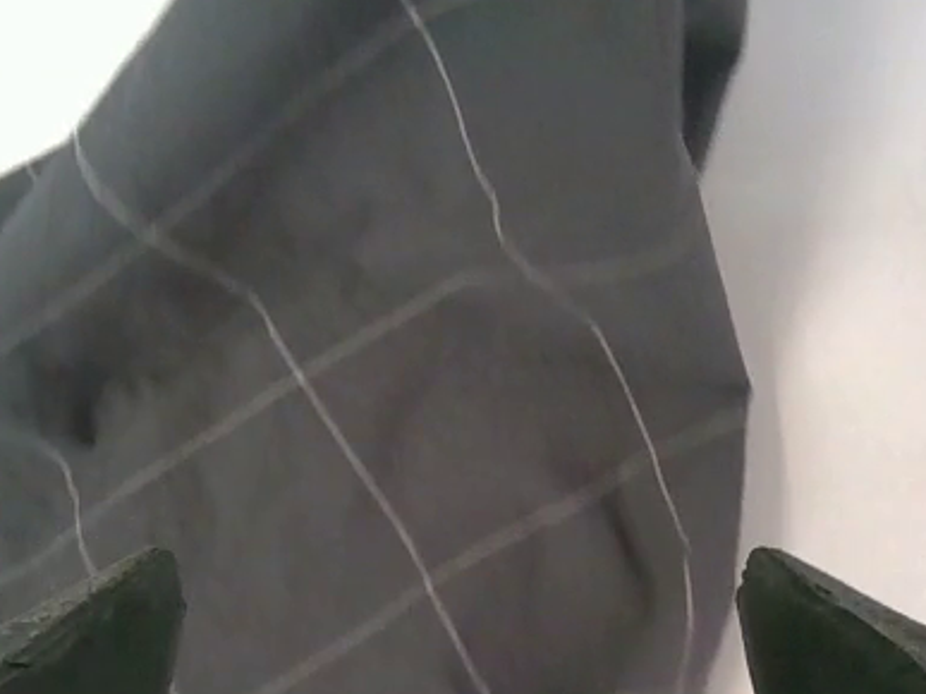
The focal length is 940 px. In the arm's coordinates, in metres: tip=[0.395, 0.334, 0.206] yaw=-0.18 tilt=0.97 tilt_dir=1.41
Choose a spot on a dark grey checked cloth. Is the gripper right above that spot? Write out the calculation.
Dark grey checked cloth: pixel (348, 319)
Where the gripper would land: (475, 547)
Error right in the image ≈ -0.042 m
Error up in the image ≈ 0.077 m
Image right, in the arm's axes = (cos(yaw), sin(yaw)) = (cos(-0.18), sin(-0.18)) = (0.984, -0.179)
Image up, in the arm's axes = (-sin(yaw), cos(yaw)) = (0.179, 0.984)
Move = error right · image right + error up · image up = -0.042 · (0.984, -0.179) + 0.077 · (0.179, 0.984) = (-0.028, 0.083) m
Target = tip + move = (0.395, 0.334) + (-0.028, 0.083) = (0.367, 0.417) m
Length of the move = √((-0.028)² + 0.083²) = 0.088 m
Lined up (within 0.02 m)? 0.088 ≥ 0.02, so no
